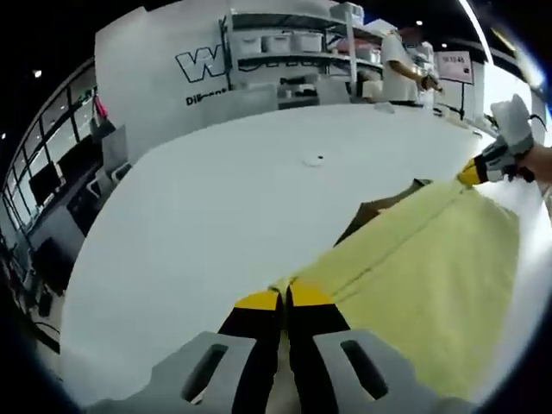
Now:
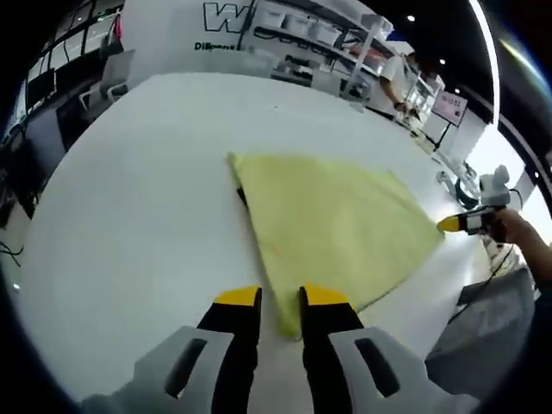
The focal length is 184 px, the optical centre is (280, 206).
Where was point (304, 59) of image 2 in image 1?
[299, 77]
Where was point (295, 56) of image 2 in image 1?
[288, 77]
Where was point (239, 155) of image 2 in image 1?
hidden
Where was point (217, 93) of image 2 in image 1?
[223, 160]
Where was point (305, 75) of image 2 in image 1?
[309, 92]
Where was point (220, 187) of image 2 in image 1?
out of view
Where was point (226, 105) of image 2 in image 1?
[243, 185]
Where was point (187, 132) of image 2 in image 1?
[193, 298]
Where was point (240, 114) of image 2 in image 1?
[273, 200]
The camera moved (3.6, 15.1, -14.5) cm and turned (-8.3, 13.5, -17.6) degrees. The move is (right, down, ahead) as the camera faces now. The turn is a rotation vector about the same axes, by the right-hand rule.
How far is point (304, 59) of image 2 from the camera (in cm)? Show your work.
Same point in image 1: (299, 77)
Lens distortion: too large to triangulate
Estimated depth ≈ 214.0 cm
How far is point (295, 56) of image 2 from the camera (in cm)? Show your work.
Same point in image 1: (288, 77)
Lens distortion: too large to triangulate
Estimated depth ≈ 205.6 cm
